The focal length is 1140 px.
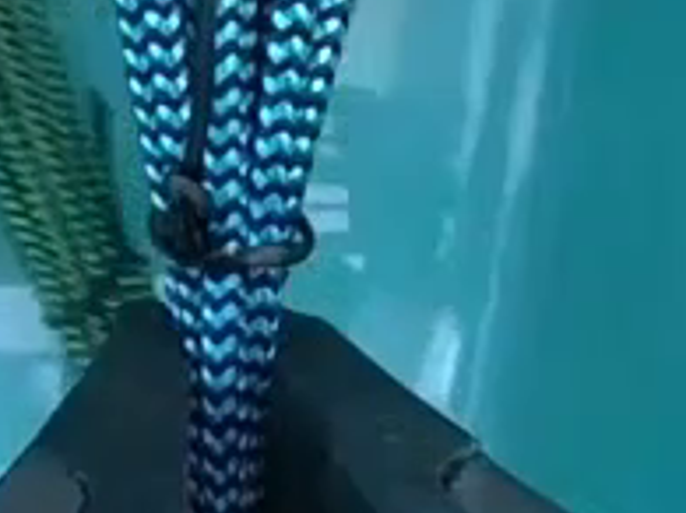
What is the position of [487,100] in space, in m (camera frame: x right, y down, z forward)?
(0.022, -0.025, 0.185)

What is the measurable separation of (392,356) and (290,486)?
0.103 metres

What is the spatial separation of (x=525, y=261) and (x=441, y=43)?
37mm

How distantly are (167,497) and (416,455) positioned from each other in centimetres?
1.8

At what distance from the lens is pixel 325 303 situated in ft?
0.611

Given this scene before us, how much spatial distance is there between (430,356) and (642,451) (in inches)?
1.49

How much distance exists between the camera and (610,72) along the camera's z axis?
0.174m

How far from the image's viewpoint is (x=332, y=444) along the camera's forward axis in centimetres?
8.0

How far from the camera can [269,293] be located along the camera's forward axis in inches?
3.74

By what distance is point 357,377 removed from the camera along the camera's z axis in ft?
0.300

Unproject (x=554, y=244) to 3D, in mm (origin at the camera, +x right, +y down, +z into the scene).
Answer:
(31, -2, 185)

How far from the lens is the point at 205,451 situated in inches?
3.67

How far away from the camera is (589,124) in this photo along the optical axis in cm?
17.8

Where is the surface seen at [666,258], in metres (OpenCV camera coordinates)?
(0.042, 0.000, 0.163)

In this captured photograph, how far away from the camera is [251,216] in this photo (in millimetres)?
93

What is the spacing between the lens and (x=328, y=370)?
9.2cm
